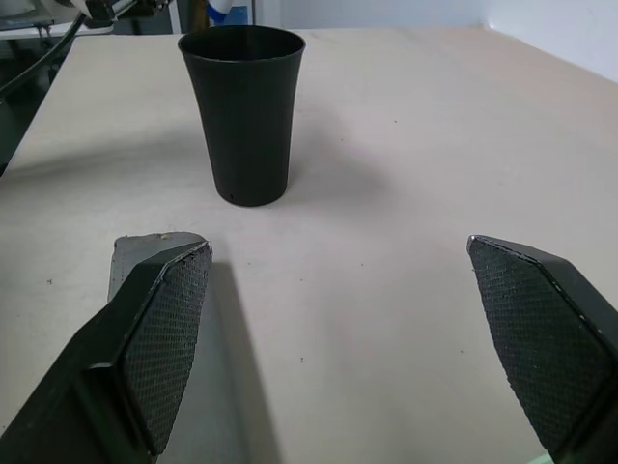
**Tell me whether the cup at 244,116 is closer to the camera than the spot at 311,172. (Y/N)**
Y

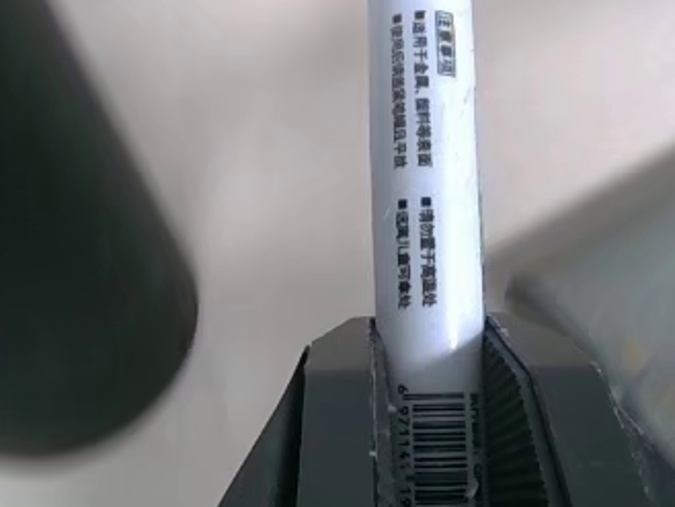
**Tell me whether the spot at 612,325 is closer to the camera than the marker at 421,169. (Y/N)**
N

